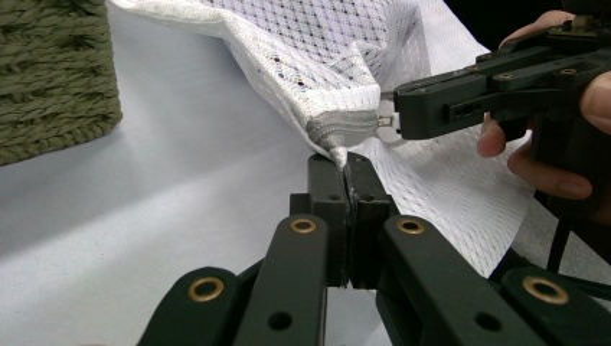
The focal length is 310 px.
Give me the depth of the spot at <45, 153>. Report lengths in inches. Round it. 5in
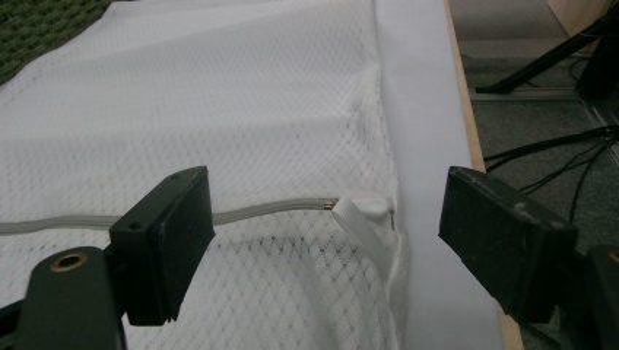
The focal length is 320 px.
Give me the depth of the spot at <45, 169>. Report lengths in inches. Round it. 9in
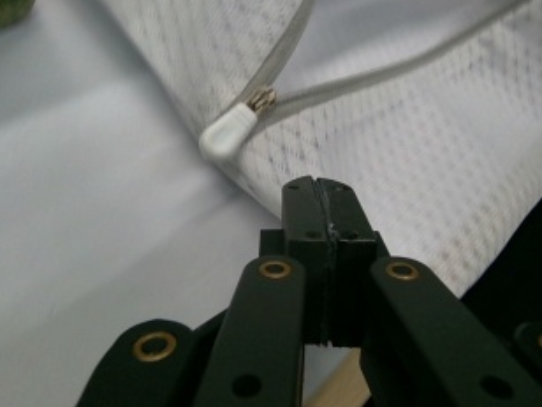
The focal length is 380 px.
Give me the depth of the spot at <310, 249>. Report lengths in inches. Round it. 3in
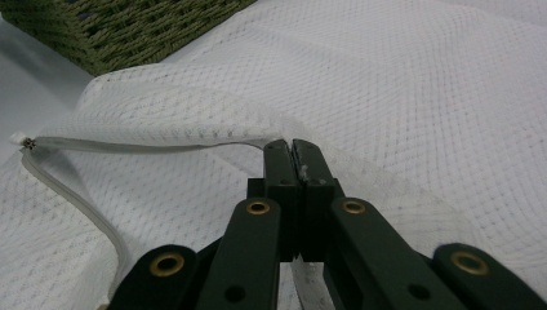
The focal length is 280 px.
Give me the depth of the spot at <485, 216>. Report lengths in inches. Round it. 6in
